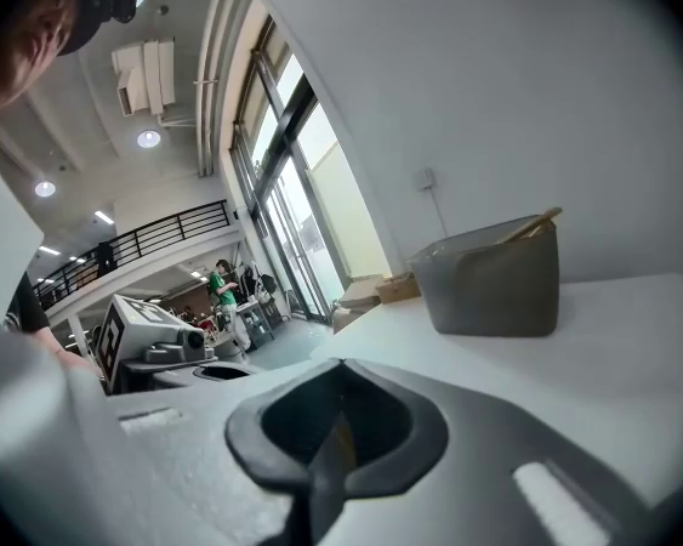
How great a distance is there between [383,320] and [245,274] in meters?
3.910

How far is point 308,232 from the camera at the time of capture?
2.318m

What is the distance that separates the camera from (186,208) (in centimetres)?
375.2

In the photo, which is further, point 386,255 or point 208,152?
point 208,152

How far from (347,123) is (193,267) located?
17.043 feet

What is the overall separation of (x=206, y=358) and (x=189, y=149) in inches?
244.68

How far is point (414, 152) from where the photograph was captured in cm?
71.4

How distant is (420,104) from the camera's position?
0.585 meters

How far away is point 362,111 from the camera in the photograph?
0.792m

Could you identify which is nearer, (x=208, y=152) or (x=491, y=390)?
(x=491, y=390)

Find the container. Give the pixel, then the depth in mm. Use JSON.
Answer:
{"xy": [488, 283], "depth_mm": 338}

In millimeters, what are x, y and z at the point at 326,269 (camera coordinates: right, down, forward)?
(-188, -39, 2343)

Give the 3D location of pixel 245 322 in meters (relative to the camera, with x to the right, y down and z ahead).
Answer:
(-1.712, 0.888, 3.009)

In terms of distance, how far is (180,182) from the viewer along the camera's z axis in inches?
144.11

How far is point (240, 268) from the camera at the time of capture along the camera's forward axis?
4297 millimetres

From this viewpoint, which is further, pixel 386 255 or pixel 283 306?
pixel 283 306

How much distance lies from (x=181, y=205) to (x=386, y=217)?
538.3cm

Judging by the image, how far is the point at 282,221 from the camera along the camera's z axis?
2.713 m
